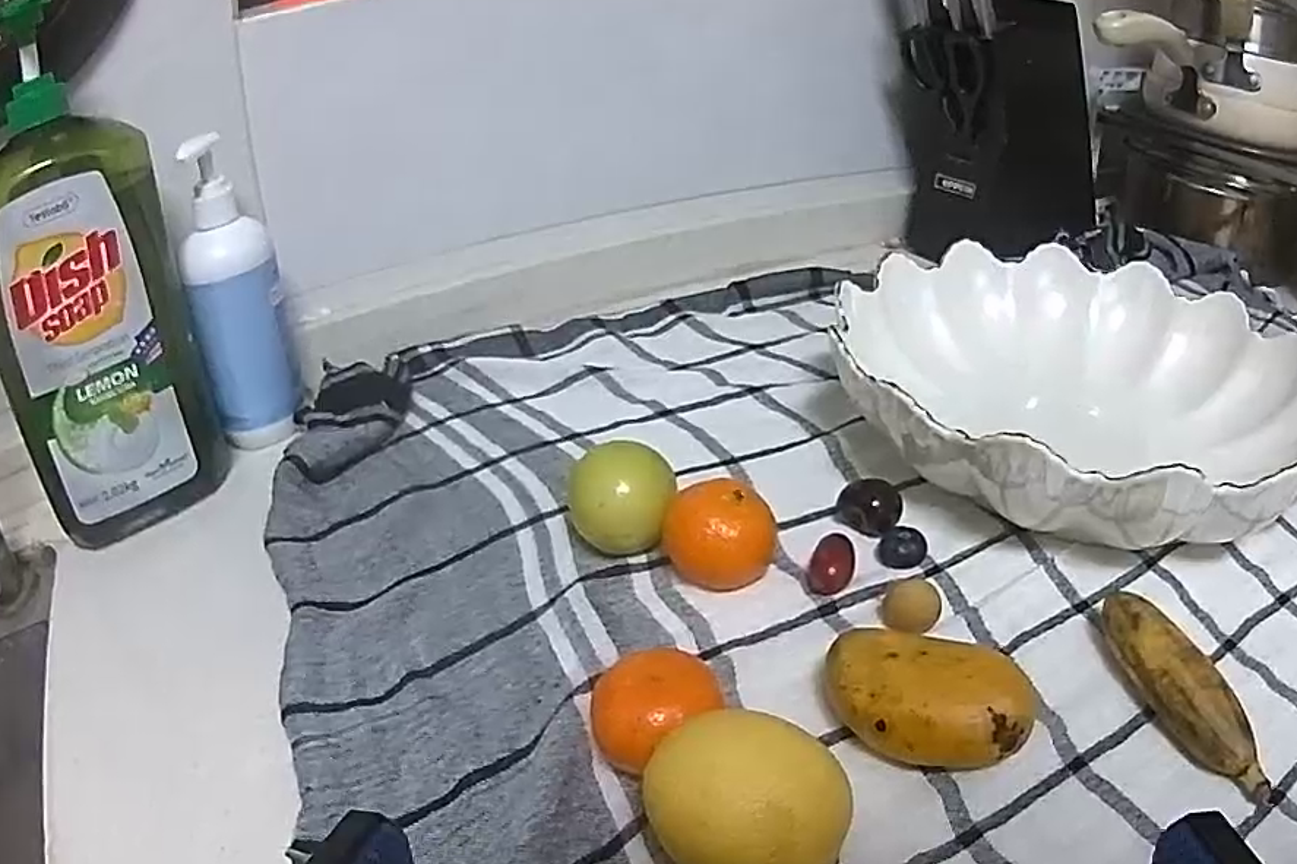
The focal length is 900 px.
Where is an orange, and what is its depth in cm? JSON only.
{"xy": [649, 693], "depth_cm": 28.6}
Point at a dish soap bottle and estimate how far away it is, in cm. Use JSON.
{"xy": [65, 231], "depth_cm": 30.1}
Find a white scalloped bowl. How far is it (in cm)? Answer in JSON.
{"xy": [1104, 410], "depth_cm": 50.8}
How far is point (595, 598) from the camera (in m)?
0.370
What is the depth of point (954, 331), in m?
0.531
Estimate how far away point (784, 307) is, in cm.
61.5
